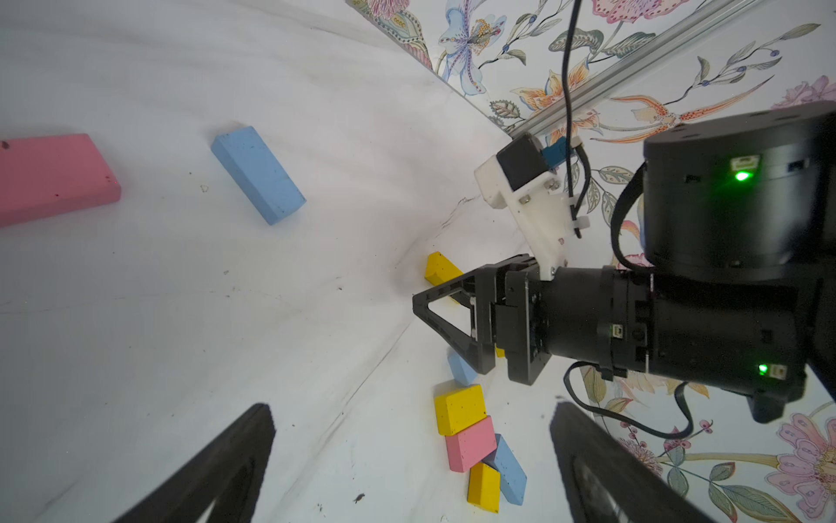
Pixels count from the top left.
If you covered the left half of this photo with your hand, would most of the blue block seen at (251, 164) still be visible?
No
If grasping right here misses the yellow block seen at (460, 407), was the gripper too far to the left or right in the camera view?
Left
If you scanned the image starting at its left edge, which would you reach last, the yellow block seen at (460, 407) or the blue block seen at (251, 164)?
The yellow block
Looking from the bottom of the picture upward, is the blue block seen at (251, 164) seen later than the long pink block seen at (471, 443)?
Yes
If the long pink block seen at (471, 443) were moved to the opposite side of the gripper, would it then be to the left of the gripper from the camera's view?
Yes
